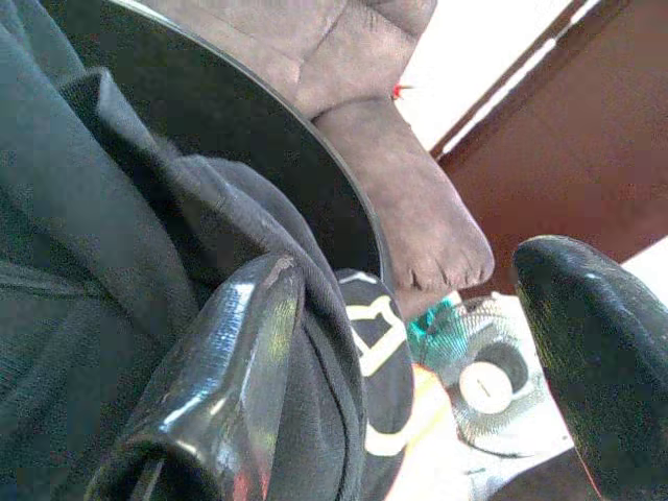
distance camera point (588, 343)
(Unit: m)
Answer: Roughly 0.07 m.
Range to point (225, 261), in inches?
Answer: It's roughly 5 in from the lens.
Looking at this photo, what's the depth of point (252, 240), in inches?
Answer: Somewhere near 5 in.
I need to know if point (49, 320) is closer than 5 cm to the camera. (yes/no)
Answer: No.
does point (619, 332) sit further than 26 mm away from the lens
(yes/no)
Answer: Yes.
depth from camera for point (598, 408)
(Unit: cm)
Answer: Close to 7 cm.
